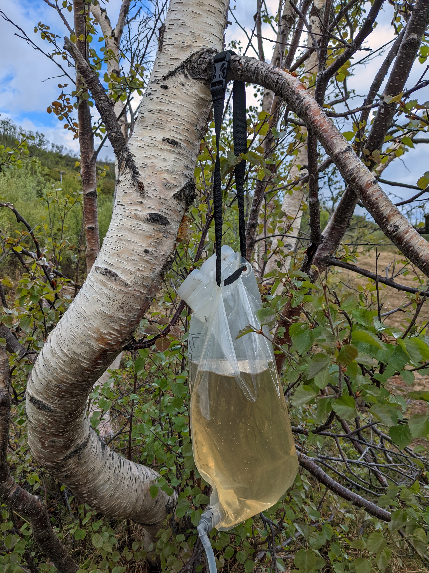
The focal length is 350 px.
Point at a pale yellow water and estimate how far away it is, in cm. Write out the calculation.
Location: (242, 443)
Endpoints: (229, 377), (255, 513)
Size in the image = sqrt((255 - 229)**2 + (513 - 377)**2) = 138 px
Actual size ~ 17.9 cm
Depth = focal length * actual size / size in the image = 350 * 17.9 / 138 = 45.4 cm
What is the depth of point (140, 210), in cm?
42.2
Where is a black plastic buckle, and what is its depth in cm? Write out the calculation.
Location: (220, 73)
Endpoints: (215, 99), (225, 51)
Size in the image = sqrt((225 - 215)**2 + (99 - 51)**2) = 49 px
Actual size ~ 6.0 cm
Depth = focal length * actual size / size in the image = 350 * 6.0 / 49 = 42.9 cm
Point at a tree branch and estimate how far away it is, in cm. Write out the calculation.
Location: (106, 114)
Endpoints: (66, 37), (142, 195)
Size in the image = sqrt((142 - 66)**2 + (195 - 37)**2) = 175 px
Actual size ~ 25.8 cm
Depth = focal length * actual size / size in the image = 350 * 25.8 / 175 = 51.6 cm
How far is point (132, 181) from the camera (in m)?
0.430
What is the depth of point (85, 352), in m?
0.411
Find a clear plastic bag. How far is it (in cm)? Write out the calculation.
Location: (235, 394)
Endpoints: (222, 247), (252, 515)
Size in the image = sqrt((252 - 222)**2 + (515 - 247)**2) = 270 px
Actual size ~ 35.5 cm
Depth = focal length * actual size / size in the image = 350 * 35.5 / 270 = 46.0 cm
